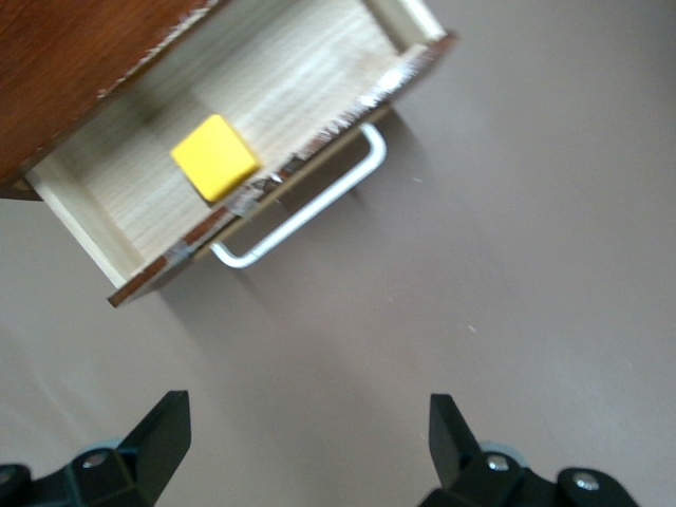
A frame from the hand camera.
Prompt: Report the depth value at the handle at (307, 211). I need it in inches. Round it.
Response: About 13 in.

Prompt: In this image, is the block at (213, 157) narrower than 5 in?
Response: Yep.

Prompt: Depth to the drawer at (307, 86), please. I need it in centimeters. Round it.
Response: About 35 cm.

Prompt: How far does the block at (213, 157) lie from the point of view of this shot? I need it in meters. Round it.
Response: About 0.31 m.

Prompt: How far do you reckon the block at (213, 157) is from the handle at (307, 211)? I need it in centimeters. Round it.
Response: About 8 cm.

